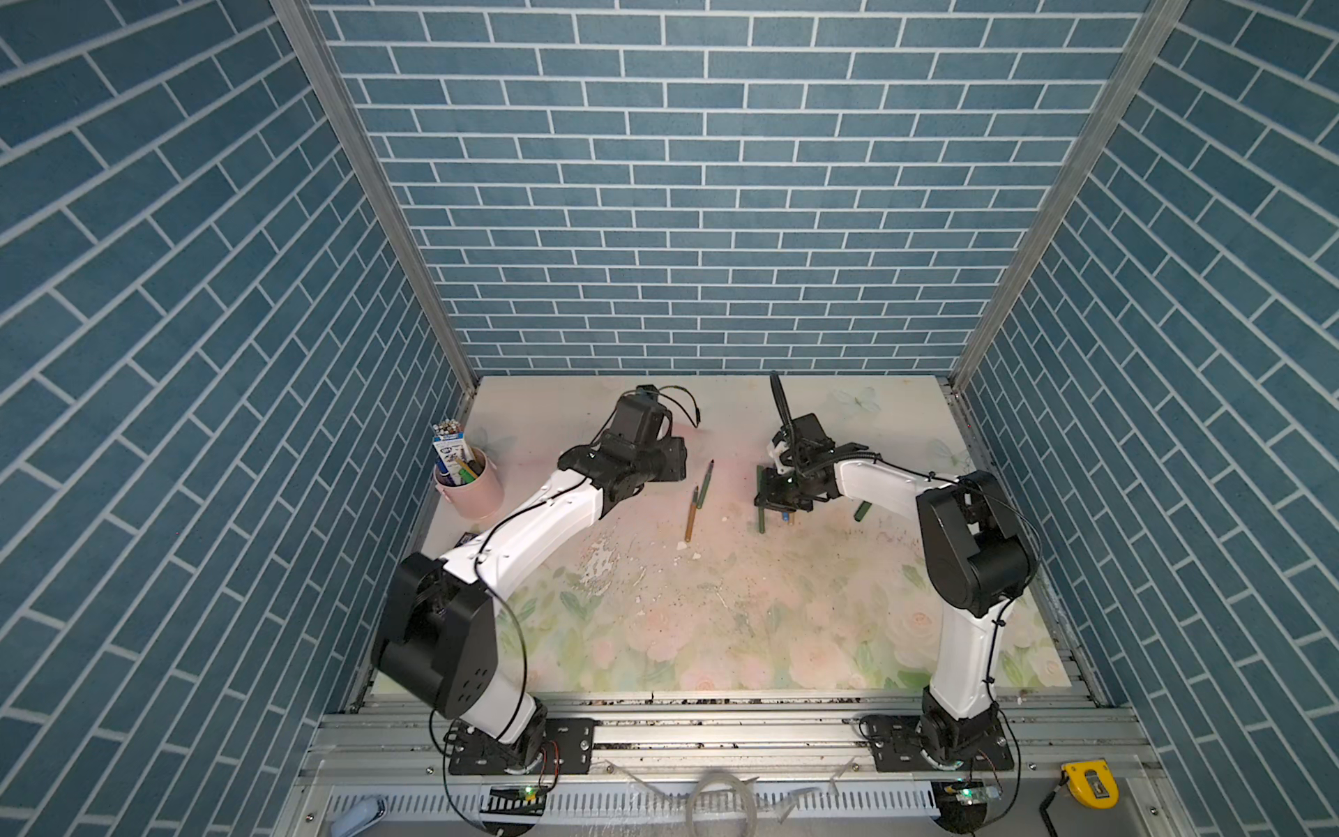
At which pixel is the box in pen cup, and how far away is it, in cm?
(454, 454), 89.1 cm
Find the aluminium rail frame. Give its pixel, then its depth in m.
(668, 763), 0.744 m
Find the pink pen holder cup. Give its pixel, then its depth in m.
(479, 498), 0.951 m
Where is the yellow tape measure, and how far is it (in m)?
(1093, 782), 0.706 m
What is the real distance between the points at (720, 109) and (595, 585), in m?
0.82
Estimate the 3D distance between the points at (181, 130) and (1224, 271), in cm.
123.2
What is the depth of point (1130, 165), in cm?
79.3
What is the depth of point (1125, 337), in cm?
79.3
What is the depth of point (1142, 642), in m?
0.77
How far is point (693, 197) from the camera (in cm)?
92.3
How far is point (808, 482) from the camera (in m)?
0.76
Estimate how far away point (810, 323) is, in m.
1.14
